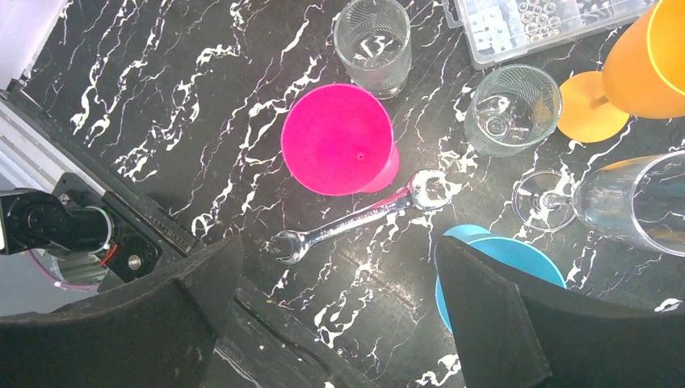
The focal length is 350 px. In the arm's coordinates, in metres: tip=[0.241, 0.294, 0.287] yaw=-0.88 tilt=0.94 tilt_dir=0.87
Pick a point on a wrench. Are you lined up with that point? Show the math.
Wrench: pixel (409, 197)
Spot straight below the gripper: (393, 224)
Gap right in the picture: about 0.020 m
Gap up in the picture: about 0.031 m
Picture right, in the arm's axes = (cos(yaw), sin(yaw)) = (cos(-0.88), sin(-0.88)) = (0.637, -0.771)
Picture up, in the arm's axes = (-sin(yaw), cos(yaw)) = (0.771, 0.637)
Move = gap right * picture right + gap up * picture up = 0.020 * (0.637, -0.771) + 0.031 * (0.771, 0.637) = (0.037, 0.004) m
Target = tip + move = (0.241, 0.294) + (0.037, 0.004) = (0.278, 0.298) m
Distance to move = sqrt(0.037^2 + 0.004^2) = 0.037 m
Lined up (within 0.02 m)? 0.037 >= 0.02, so no
